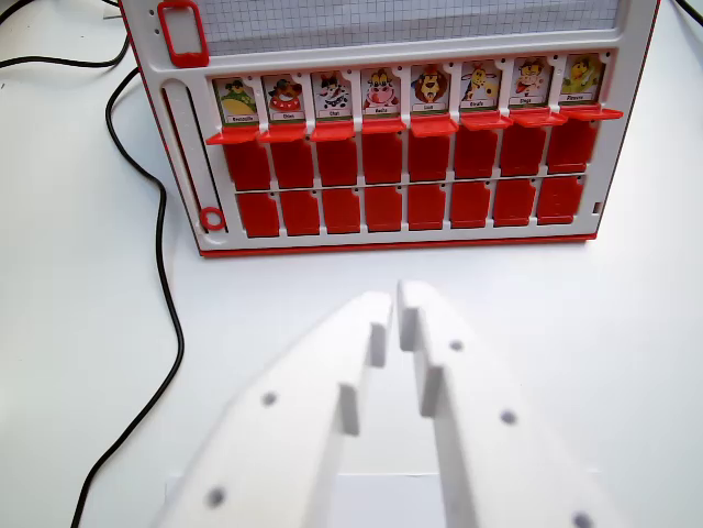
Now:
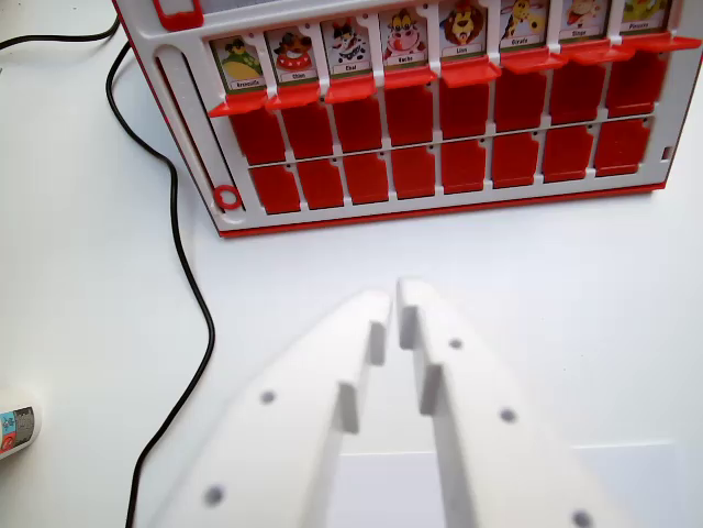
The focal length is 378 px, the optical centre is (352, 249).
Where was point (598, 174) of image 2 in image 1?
[539, 222]
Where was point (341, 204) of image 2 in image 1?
[317, 232]
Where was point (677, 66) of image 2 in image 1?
[605, 133]
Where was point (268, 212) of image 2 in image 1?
[249, 236]
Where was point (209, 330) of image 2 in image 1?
[178, 344]
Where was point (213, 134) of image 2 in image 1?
[206, 160]
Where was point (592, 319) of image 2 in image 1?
[536, 349]
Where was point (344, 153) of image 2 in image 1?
[323, 186]
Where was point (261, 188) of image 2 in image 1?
[245, 212]
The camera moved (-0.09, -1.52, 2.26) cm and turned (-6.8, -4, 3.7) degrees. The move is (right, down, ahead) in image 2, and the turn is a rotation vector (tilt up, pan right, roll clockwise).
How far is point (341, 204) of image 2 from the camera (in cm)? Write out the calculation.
In image 1: (317, 232)
Lens distortion: small
With the camera's turn undone = (317, 232) rotated by (6.8, 4, -3.7) degrees = (341, 188)
Shift in y = 188 - 204 = -16 px
Pixels from centre = 188 - 249 = -61 px
Depth = (focal length * move down - pixels from centre * move ahead) / shift = (378 * (-1.52) - (-61) * 2.26) / (-16) = (-574.56 - (-137.86)) / (-16) = -436.7 / (-16) = 27.3 cm
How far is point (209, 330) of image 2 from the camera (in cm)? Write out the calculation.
In image 1: (178, 344)
Lens distortion: small
With the camera's turn undone = (178, 344) rotated by (6.8, 4, -3.7) degrees = (217, 305)
Shift in y = 305 - 330 = -25 px
Pixels from centre = 305 - 249 = 56 px
Depth = (focal length * move down - pixels from centre * move ahead) / shift = (378 * (-1.52) - 56 * 2.26) / (-25) = (-574.56 - 126.56) / (-25) = -701.12 / (-25) = 28.0 cm
